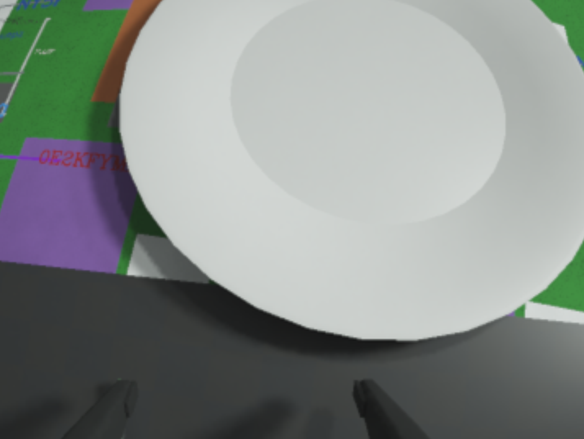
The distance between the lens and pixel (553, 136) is 231 mm.
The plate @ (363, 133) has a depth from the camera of 238 mm.
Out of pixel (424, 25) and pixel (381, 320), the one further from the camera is pixel (424, 25).
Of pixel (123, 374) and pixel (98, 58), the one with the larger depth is pixel (98, 58).
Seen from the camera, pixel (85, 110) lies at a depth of 252 mm.
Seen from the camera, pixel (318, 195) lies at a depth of 227 mm.
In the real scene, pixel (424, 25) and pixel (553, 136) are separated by 99 mm, point to point.
